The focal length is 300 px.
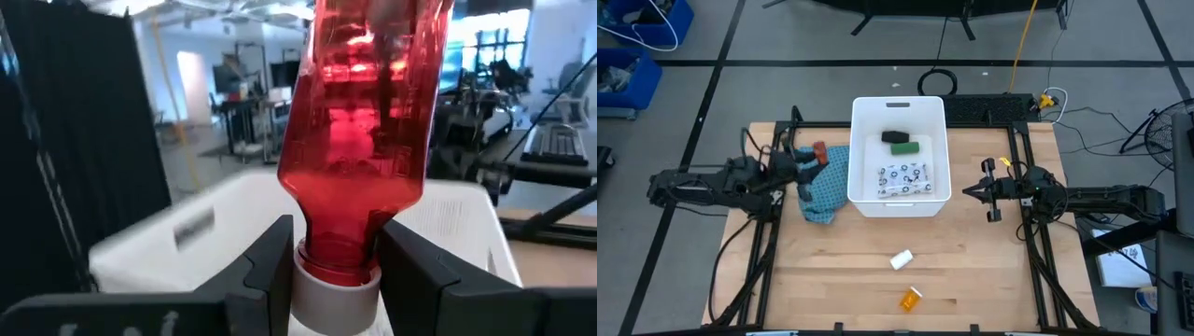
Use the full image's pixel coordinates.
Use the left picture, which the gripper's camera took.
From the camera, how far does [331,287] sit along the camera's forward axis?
0.082 meters

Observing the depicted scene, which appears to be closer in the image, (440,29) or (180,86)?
(440,29)

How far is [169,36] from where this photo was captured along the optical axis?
3.681 m

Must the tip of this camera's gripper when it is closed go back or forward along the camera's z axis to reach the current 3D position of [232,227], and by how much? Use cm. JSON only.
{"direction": "forward", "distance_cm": 36.6}

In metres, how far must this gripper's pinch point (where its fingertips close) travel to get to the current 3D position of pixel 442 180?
0.430

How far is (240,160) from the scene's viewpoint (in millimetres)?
3829

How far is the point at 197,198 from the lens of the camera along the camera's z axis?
41.4cm

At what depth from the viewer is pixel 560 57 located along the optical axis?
11.382 feet

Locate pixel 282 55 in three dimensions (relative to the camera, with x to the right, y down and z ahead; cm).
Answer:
(-25.3, -165.0, 430.7)

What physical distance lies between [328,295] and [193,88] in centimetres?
405.9

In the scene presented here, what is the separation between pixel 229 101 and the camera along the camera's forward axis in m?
3.923

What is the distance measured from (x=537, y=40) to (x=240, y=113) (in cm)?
368.3

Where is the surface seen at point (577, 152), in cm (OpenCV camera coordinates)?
(79.8, -5.3, 86.1)

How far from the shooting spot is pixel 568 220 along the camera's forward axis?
0.655 meters

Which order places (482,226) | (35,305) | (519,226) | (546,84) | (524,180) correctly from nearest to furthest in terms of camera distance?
(35,305) → (482,226) → (519,226) → (524,180) → (546,84)

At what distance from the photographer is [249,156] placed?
3820 millimetres

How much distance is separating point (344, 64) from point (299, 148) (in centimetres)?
2.6

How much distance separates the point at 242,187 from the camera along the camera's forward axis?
488mm

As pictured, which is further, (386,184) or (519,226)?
(519,226)

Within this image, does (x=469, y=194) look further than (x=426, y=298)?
Yes

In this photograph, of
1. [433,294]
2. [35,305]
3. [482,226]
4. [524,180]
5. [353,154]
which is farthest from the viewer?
[524,180]

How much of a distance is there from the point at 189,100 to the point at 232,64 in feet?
2.456

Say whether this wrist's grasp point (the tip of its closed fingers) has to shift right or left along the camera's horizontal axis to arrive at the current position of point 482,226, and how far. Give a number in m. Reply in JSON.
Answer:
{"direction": "right", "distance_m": 0.195}

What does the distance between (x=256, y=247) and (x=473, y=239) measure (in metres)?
0.363

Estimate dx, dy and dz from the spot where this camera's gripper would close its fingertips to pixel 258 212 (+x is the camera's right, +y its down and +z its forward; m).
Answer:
(-0.083, 0.053, 0.407)

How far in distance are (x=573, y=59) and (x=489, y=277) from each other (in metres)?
4.760

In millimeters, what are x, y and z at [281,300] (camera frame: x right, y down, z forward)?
(-5, 31, 73)
